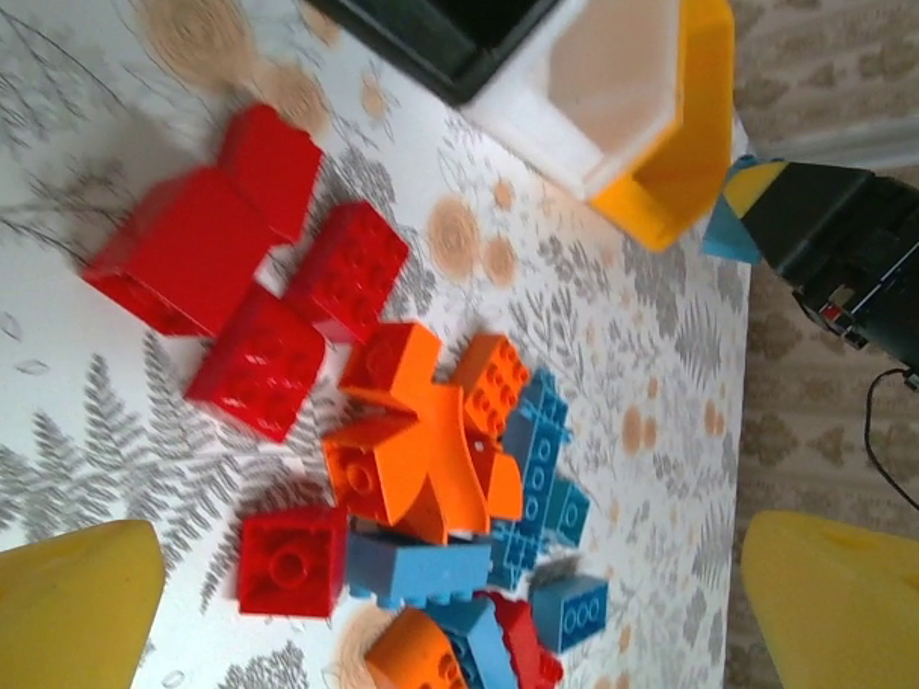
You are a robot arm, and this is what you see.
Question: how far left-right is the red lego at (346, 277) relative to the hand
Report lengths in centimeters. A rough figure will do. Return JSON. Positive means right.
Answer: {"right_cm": -4}

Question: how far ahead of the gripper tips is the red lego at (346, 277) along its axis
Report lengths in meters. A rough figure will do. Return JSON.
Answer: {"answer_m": 0.14}

